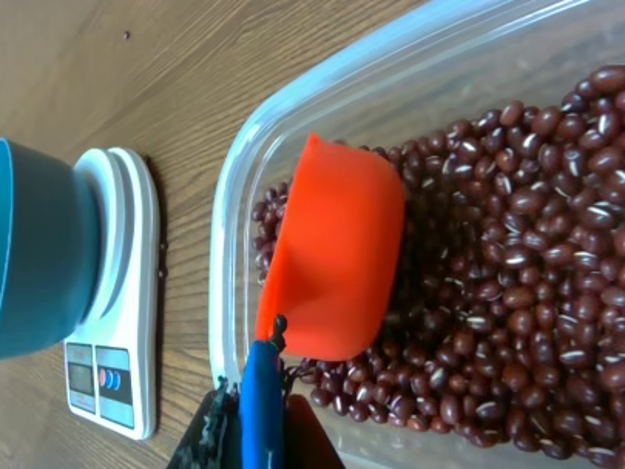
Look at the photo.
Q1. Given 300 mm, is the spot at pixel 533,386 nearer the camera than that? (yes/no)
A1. Yes.

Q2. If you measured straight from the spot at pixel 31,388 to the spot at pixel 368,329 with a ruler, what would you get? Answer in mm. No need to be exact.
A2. Going straight from the spot at pixel 31,388 to the spot at pixel 368,329 covers 585 mm.

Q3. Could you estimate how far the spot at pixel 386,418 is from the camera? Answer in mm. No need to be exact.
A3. Looking through the camera, the spot at pixel 386,418 is about 156 mm away.

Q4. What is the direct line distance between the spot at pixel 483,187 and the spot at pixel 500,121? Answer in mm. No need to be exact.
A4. The spot at pixel 483,187 and the spot at pixel 500,121 are 19 mm apart.

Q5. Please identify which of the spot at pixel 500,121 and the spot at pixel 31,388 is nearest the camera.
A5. The nearer to the camera, of the spot at pixel 500,121 and the spot at pixel 31,388, is the spot at pixel 500,121.

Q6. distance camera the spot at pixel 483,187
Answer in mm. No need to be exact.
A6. Looking through the camera, the spot at pixel 483,187 is about 146 mm away.

